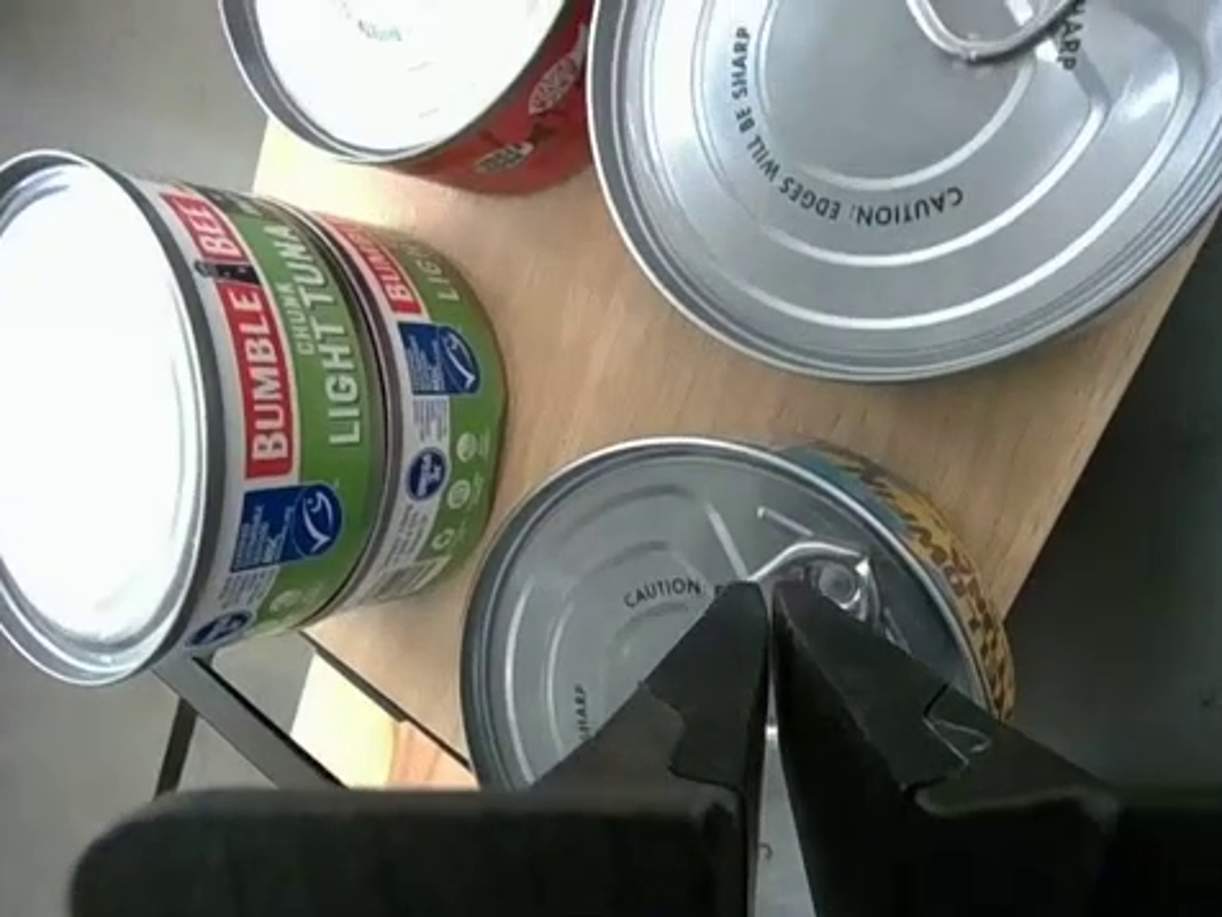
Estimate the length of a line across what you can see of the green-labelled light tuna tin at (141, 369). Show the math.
Physical span ≈ 7.7 cm
Edges: (79, 158), (223, 643)
Span in the image = √((223 − 79)² + (643 − 158)²) = 506 px
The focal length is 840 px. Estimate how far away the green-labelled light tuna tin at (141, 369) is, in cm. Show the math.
Distance = focal length × physical span ÷ span in the image = 840 × 7.7 ÷ 506 = 12.8 cm
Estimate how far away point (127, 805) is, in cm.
207.0
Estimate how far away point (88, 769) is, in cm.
213.5
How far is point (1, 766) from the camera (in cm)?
234.2
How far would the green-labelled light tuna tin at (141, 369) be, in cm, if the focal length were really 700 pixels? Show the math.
Distance = focal length × physical span ÷ span in the image = 700 × 7.7 ÷ 506 = 10.7 cm
